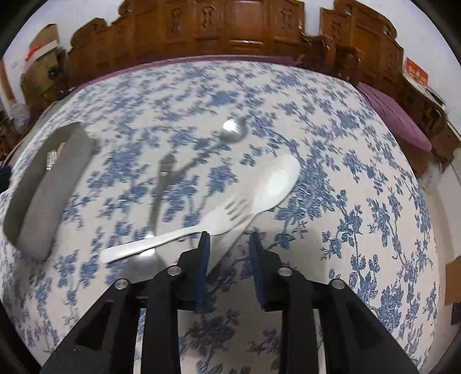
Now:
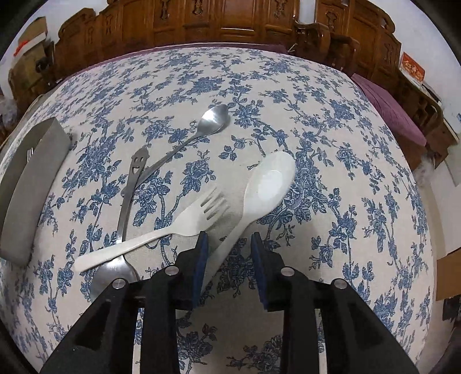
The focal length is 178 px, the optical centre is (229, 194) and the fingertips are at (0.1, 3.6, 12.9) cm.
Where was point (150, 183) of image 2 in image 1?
[178, 185]
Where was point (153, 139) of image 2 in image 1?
[178, 146]
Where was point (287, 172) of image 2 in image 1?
[291, 172]
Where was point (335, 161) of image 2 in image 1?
[342, 167]
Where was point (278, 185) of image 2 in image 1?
[283, 184]
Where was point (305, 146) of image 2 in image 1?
[315, 153]
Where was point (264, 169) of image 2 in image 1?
[273, 170]
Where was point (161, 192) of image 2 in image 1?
[189, 192]
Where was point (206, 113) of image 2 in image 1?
[225, 124]
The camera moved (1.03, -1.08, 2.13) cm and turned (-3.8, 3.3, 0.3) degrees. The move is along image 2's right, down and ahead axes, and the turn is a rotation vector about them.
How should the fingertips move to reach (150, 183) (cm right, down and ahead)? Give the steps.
Same point in image 1: (178, 185)
Lens distortion: too large to triangulate
Estimated depth ~ 15.2 cm
Right of the camera ~ -7.3 cm
Down from the camera ~ -1.0 cm
From the fingertips = (right, down, depth) - fingertips = (-7.3, -1.0, 15.2) - (0.1, 3.6, 12.9) = (-7.4, -4.6, 2.3) cm
Between the fingers? no
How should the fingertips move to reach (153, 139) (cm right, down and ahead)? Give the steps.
Same point in image 1: (178, 146)
Lens distortion: too large to triangulate
Estimated depth ~ 17.9 cm
Right of the camera ~ -8.4 cm
Down from the camera ~ -6.1 cm
From the fingertips = (right, down, depth) - fingertips = (-8.4, -6.1, 17.9) - (0.1, 3.6, 12.9) = (-8.5, -9.7, 5.0) cm
Between the fingers? no
